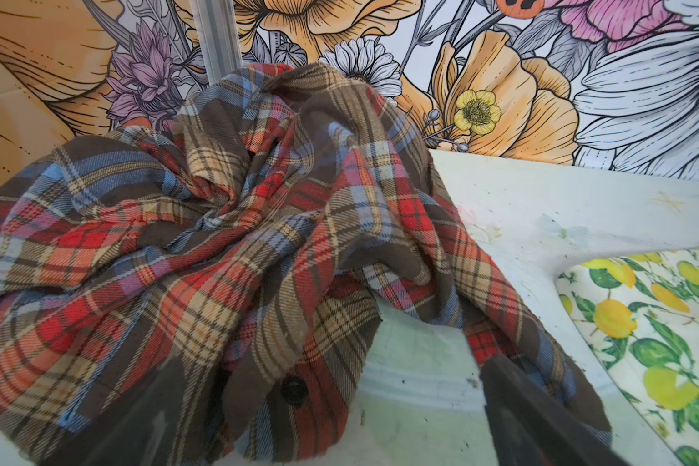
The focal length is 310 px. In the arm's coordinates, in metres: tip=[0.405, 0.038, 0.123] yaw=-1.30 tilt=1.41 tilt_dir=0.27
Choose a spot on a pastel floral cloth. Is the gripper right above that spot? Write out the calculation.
Pastel floral cloth: pixel (674, 315)
Where the gripper would land: below the image
Offset right in the image ~ 0.233 m
Offset up in the image ~ 0.076 m
Image right, in the arm's axes = (cos(yaw), sin(yaw)) = (cos(-1.30), sin(-1.30)) = (0.267, -0.964)
Image up, in the arm's axes = (-sin(yaw), cos(yaw)) = (0.964, 0.267)
Move = offset right * image right + offset up * image up = 0.233 * (0.267, -0.964) + 0.076 * (0.964, 0.267) = (0.135, -0.204) m
Target = tip + move = (0.405, 0.038) + (0.135, -0.204) = (0.540, -0.166) m
Distance to move = sqrt(0.135**2 + (-0.204)**2) = 0.245 m
Lined up (within 0.02 m)? 0.245 >= 0.02, so no
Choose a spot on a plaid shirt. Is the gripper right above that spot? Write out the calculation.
Plaid shirt: pixel (216, 245)
Where the gripper would land: below the image
Offset right in the image ~ -0.059 m
Offset up in the image ~ 0.068 m
Image right, in the arm's axes = (cos(yaw), sin(yaw)) = (cos(-1.30), sin(-1.30)) = (0.267, -0.964)
Image up, in the arm's axes = (-sin(yaw), cos(yaw)) = (0.964, 0.267)
Move = offset right * image right + offset up * image up = -0.059 * (0.267, -0.964) + 0.068 * (0.964, 0.267) = (0.050, 0.075) m
Target = tip + move = (0.405, 0.038) + (0.050, 0.075) = (0.455, 0.113) m
Distance to move = sqrt(0.050**2 + 0.075**2) = 0.090 m
Lined up (within 0.02 m)? 0.090 >= 0.02, so no
